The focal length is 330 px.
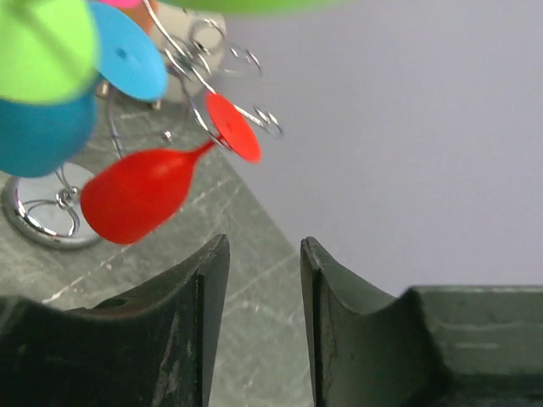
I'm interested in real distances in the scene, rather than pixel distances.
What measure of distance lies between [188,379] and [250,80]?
767mm

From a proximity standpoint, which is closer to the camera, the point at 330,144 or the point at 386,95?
the point at 386,95

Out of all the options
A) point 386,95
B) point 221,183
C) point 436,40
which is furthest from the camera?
point 221,183

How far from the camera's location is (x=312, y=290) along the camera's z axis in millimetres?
100

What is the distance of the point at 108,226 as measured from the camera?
0.321m

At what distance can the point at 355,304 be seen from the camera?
71mm

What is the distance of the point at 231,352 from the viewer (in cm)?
59.5

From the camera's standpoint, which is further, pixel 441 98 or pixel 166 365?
pixel 441 98

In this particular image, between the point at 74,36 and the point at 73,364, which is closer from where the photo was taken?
the point at 73,364

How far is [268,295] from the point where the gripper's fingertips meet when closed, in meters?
0.626

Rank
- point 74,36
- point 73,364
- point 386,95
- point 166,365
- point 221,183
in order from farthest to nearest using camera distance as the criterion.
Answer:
point 221,183 → point 386,95 → point 74,36 → point 166,365 → point 73,364

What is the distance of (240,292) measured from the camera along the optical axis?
68.4 cm

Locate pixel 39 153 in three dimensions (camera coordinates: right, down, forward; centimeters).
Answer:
(-20.3, -4.1, 28.1)

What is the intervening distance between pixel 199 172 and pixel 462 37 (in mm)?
590

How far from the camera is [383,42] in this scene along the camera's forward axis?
642 mm

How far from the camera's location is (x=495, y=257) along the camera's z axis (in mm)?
719

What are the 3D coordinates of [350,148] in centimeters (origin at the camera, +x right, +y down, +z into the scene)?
(16.4, -11.8, 74.9)

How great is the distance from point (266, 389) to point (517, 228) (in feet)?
1.956

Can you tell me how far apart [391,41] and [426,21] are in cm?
6.6

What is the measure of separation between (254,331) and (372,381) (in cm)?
65.4

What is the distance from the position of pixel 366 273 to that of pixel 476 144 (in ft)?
1.307

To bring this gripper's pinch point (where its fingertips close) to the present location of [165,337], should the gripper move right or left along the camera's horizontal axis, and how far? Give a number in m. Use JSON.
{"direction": "left", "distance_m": 0.019}

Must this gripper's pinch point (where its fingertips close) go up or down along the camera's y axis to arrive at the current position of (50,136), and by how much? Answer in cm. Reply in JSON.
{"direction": "up", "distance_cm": 7.0}

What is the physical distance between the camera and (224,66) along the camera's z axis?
0.788 metres

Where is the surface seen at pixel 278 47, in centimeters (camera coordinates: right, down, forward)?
(0.2, -33.5, 72.1)

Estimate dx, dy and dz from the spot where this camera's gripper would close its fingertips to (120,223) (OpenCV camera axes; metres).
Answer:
(-0.149, 0.005, 0.170)

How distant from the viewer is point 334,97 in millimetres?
719
